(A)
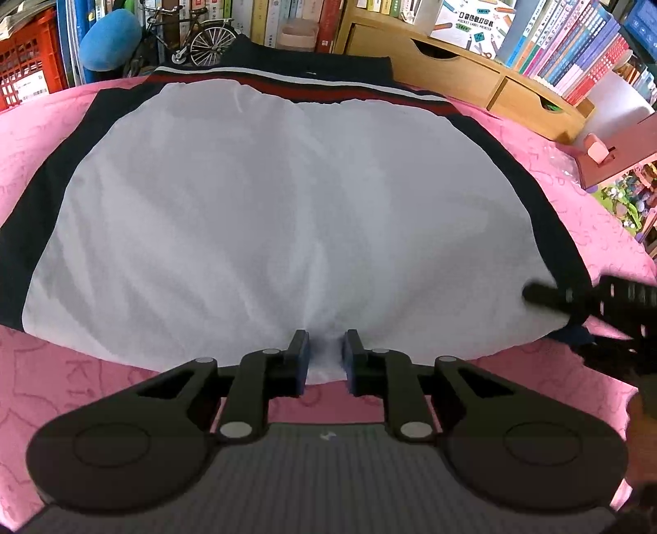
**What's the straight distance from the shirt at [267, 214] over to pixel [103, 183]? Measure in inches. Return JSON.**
{"result_in": 4.6}

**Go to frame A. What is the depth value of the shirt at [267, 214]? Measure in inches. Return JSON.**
{"result_in": 6.9}

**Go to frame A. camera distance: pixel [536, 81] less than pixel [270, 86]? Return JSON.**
{"result": false}

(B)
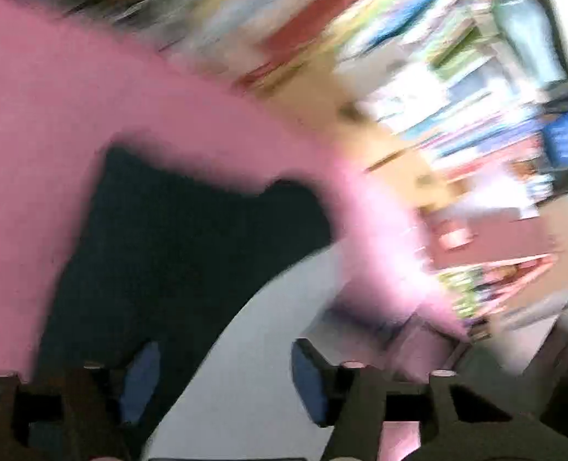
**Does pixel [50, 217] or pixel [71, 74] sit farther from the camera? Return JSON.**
{"result": "pixel [71, 74]"}

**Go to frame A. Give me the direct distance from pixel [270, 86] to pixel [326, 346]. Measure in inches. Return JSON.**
{"result_in": 9.0}

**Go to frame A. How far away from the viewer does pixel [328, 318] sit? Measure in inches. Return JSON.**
{"result_in": 6.1}

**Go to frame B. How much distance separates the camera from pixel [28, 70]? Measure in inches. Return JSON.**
{"result_in": 9.5}

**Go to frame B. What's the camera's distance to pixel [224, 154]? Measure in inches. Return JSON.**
{"result_in": 14.2}

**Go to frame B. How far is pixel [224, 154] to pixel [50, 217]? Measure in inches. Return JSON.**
{"result_in": 6.9}

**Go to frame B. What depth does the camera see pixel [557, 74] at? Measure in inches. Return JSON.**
{"result_in": 21.6}

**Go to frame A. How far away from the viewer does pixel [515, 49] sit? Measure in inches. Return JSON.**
{"result_in": 11.2}

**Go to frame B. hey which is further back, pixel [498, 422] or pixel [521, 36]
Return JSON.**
{"result": "pixel [521, 36]"}

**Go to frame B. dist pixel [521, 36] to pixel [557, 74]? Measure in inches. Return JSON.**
{"result_in": 5.0}

